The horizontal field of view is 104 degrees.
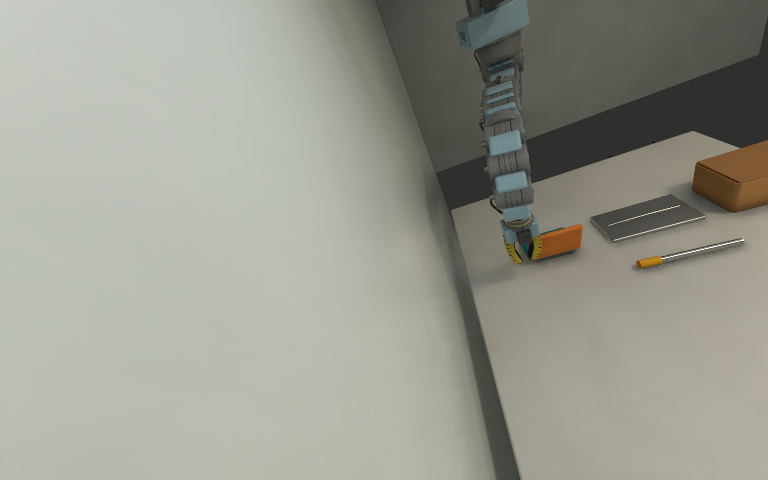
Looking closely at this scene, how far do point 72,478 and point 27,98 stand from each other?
9.4cm

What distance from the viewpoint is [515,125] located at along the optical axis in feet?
2.223

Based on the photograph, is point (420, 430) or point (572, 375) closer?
point (420, 430)

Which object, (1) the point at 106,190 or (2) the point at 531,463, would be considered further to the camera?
(2) the point at 531,463

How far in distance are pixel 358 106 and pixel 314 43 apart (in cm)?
12.3

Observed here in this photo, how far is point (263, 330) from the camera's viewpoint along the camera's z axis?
133mm

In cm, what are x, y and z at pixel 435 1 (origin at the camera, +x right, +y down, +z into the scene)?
(47.2, -218.6, 276.7)

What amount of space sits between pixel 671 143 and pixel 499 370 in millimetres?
1070

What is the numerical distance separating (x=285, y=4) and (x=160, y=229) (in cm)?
28.7

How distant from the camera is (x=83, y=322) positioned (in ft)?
0.249

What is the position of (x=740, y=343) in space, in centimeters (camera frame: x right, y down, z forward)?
(67.0, 19.5, 56.8)

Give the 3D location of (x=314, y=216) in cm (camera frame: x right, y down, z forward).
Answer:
(-4.9, -1.6, 21.1)

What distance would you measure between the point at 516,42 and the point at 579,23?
8.458ft

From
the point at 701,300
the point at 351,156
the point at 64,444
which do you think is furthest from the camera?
the point at 701,300

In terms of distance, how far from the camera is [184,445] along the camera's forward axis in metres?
0.089

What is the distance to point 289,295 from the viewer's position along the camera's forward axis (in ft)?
0.517

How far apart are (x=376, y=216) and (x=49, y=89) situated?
0.290 metres

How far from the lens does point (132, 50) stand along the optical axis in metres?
0.113

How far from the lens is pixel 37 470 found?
0.062 metres

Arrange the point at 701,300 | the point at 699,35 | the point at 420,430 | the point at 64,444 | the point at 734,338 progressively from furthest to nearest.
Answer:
the point at 699,35 → the point at 701,300 → the point at 734,338 → the point at 420,430 → the point at 64,444

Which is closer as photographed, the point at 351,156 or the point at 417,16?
the point at 351,156

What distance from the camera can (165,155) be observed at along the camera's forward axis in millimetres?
113

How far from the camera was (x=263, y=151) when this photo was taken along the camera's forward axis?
0.576 ft
